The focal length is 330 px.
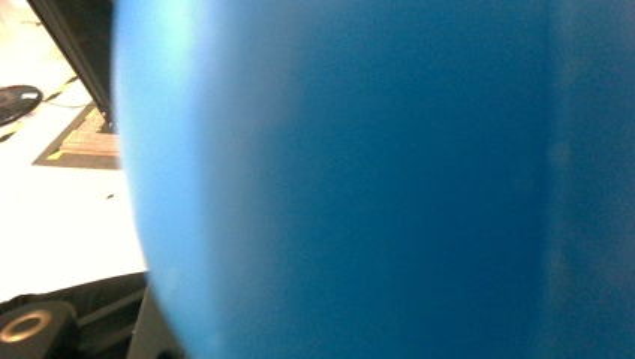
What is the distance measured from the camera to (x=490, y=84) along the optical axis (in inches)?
1.81
